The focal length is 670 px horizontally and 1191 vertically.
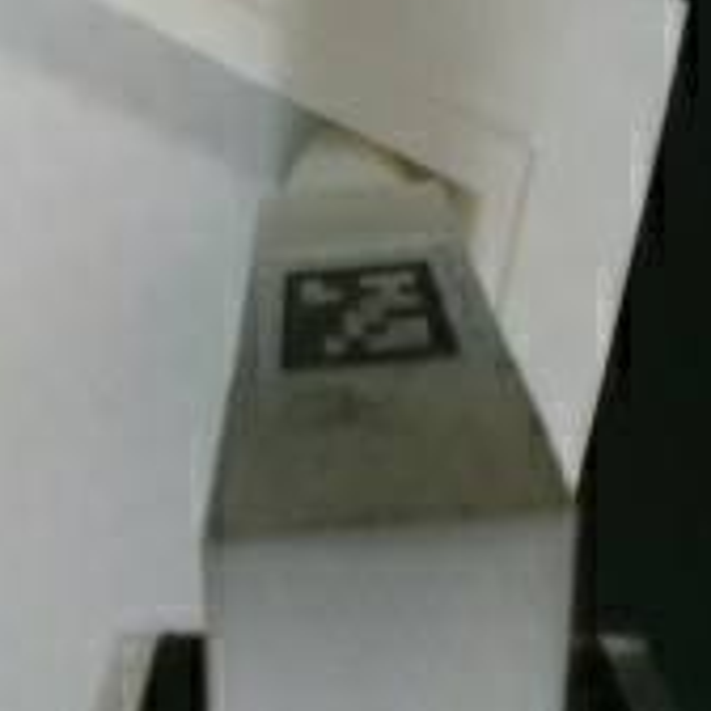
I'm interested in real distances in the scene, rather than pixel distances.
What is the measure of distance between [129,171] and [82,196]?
1.1 cm

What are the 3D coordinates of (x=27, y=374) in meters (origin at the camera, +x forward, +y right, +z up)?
(0.151, -0.075, -0.002)

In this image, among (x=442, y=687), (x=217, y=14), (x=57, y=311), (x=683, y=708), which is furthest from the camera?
(x=683, y=708)

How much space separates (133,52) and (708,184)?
12.5 cm

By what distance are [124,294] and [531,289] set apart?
0.288 ft

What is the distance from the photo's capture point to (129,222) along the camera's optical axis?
5.74 inches

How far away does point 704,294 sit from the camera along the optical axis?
0.153 metres

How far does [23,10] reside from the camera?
0.137 meters

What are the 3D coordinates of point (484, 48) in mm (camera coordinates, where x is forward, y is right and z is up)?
(116, 22, 30)

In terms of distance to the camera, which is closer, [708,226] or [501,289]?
[501,289]

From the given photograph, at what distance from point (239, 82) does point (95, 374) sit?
0.167 feet

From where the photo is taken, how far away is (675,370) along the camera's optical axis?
156 mm

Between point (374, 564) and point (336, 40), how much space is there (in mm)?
67

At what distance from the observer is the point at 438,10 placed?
0.115 metres

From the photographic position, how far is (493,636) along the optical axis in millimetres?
65

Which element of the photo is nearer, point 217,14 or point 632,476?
point 217,14

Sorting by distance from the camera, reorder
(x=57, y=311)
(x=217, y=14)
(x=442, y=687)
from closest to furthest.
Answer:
(x=442, y=687)
(x=217, y=14)
(x=57, y=311)

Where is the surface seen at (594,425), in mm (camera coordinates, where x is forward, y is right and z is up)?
(158, 55, -9)

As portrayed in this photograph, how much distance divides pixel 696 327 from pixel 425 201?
3.16 inches

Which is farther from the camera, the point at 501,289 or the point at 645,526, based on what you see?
the point at 645,526

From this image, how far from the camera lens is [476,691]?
66 mm

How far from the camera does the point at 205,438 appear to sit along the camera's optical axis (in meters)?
0.155

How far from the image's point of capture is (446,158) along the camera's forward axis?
0.120 metres
